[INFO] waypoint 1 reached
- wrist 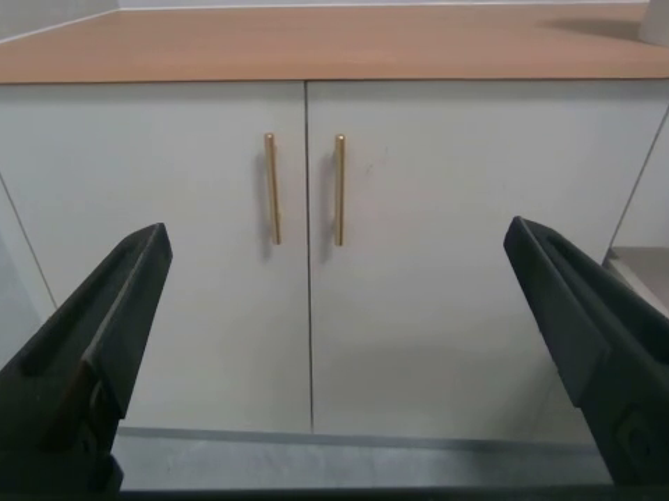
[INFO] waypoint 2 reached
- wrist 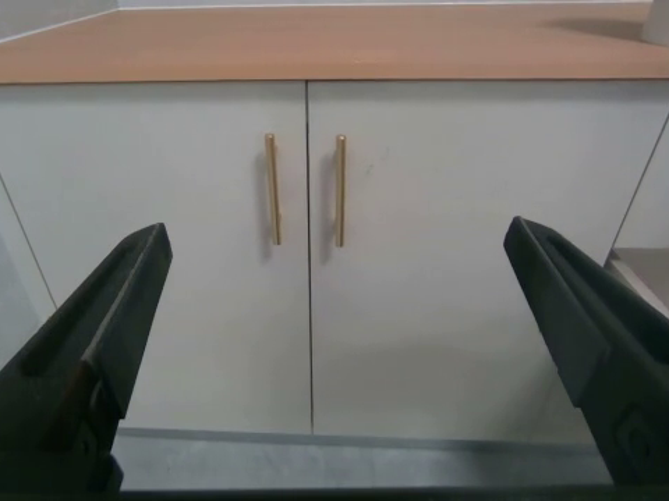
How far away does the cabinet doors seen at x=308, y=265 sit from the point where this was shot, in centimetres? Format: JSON {"value_cm": 65.5}
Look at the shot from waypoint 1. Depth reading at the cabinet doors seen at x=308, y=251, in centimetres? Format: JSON {"value_cm": 64.2}
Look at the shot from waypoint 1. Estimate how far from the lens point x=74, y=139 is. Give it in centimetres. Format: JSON {"value_cm": 54.4}
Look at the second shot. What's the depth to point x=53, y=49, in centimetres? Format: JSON {"value_cm": 57.0}
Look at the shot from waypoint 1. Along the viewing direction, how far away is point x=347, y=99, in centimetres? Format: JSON {"value_cm": 52.0}
